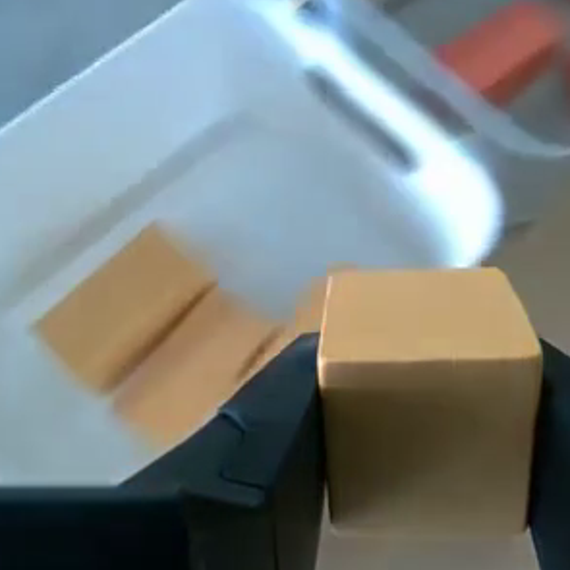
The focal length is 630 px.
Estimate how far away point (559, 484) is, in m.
0.078
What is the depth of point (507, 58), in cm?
27.2
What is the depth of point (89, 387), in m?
0.226
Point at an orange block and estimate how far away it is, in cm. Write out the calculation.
Pixel: (501, 53)
Edges: (487, 19), (528, 85)
Apparent span = √((528 − 487)² + (85 − 19)²) = 78 px
Actual span ≈ 3.5 cm
Depth = focal length × actual span ÷ apparent span = 630 × 3.5 ÷ 78 = 28.3 cm
